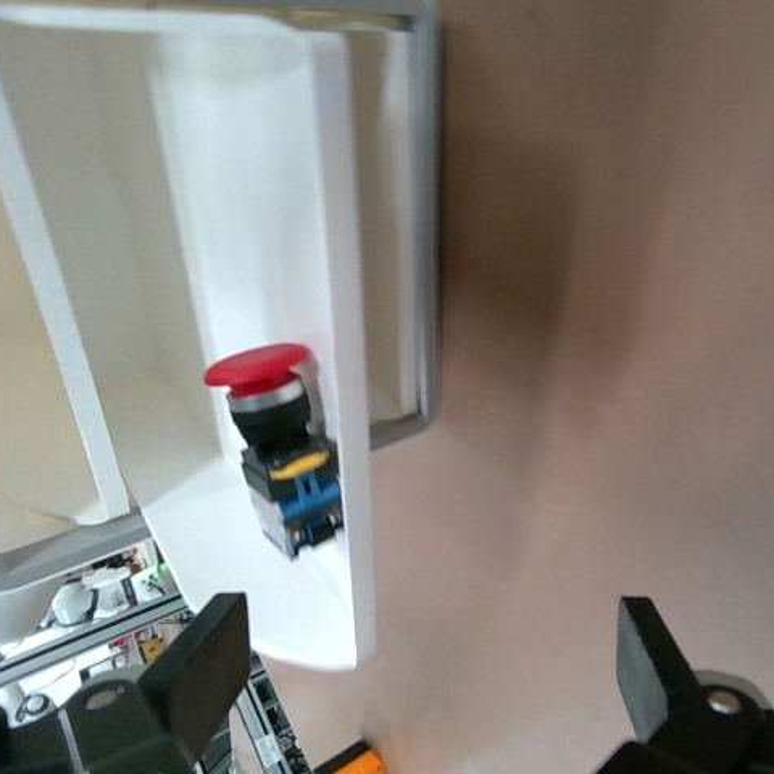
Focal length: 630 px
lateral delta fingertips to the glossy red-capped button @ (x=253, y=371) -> left: 8.9cm
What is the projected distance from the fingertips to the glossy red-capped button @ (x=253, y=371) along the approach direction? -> around 12.4cm
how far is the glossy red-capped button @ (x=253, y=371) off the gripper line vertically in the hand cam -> up: 6.2cm
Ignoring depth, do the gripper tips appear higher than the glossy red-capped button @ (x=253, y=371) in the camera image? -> no
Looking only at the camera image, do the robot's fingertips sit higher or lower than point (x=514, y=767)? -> higher
